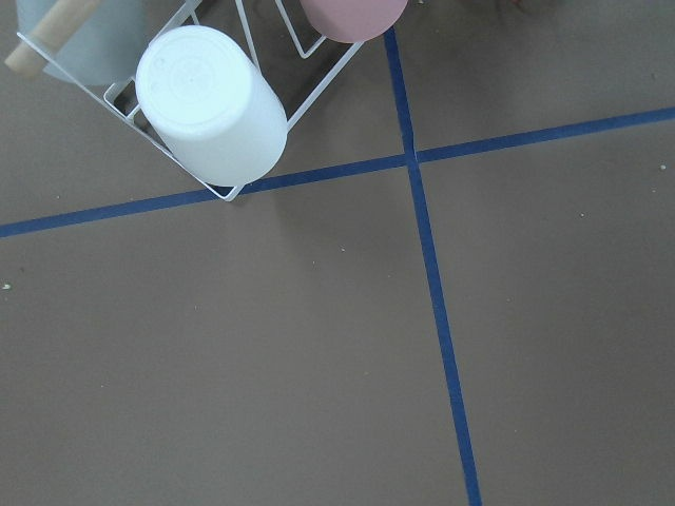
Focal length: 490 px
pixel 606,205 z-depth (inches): 15
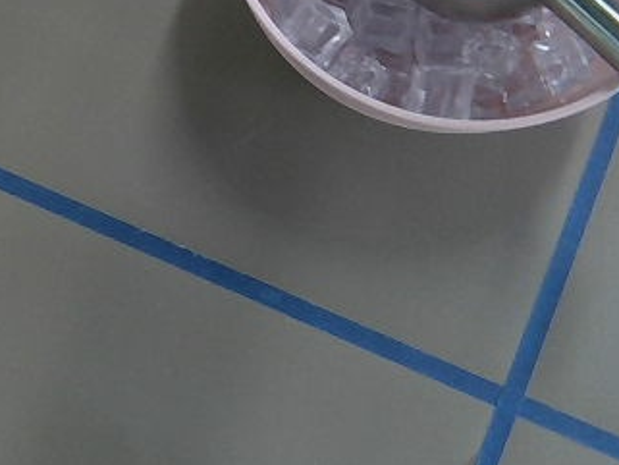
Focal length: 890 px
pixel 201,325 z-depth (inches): 17
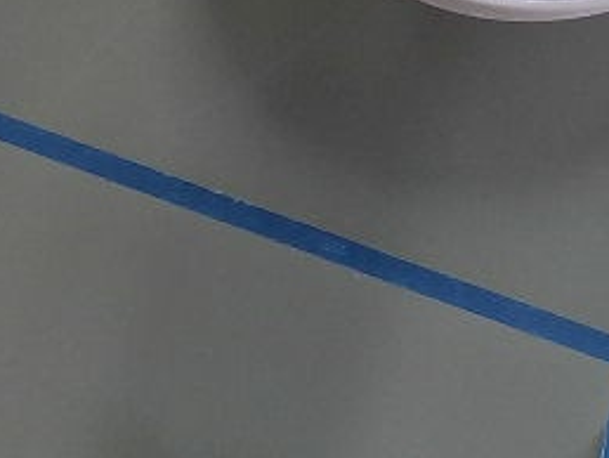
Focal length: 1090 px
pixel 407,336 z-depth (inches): 16
